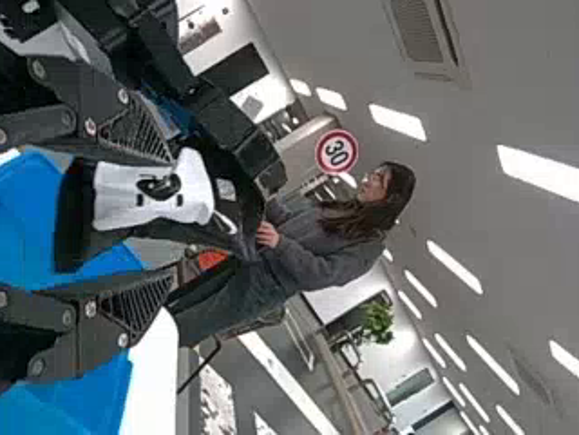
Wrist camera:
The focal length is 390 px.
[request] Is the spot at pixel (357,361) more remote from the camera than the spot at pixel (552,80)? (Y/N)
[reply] Y.
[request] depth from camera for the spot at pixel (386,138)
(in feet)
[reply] About 16.1 ft.
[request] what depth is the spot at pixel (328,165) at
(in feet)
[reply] About 12.8 ft.
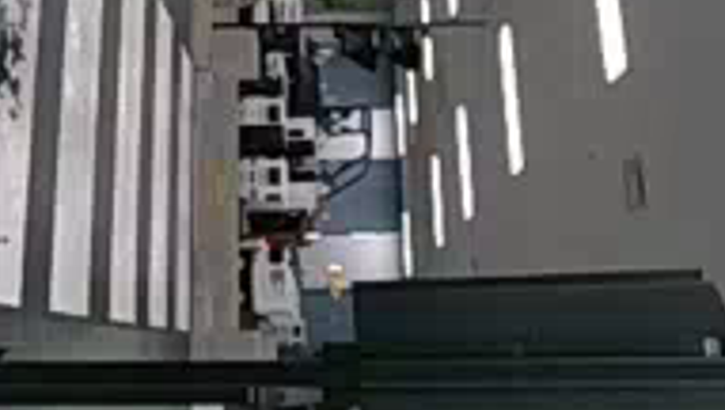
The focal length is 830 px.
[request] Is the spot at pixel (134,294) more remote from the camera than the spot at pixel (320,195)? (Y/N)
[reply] N.
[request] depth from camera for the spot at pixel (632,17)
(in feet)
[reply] About 13.7 ft.
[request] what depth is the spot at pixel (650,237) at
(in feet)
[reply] About 13.5 ft.
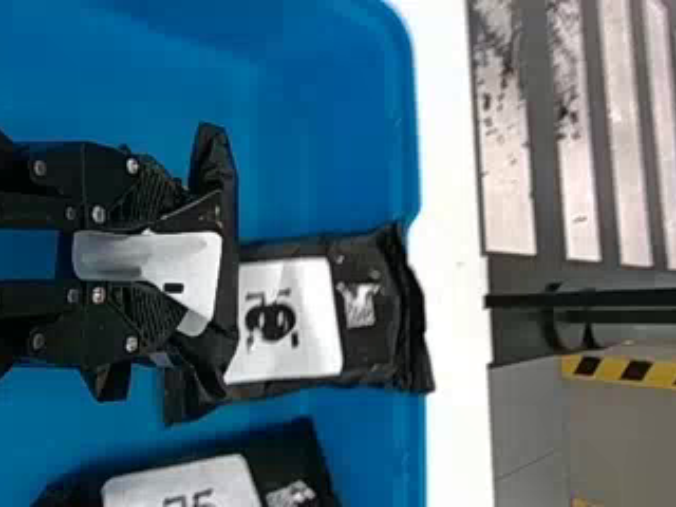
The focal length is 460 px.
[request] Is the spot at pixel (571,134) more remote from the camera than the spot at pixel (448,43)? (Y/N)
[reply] Y.
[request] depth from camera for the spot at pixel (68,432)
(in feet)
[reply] About 0.7 ft.
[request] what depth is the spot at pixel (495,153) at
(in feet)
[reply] About 6.4 ft.
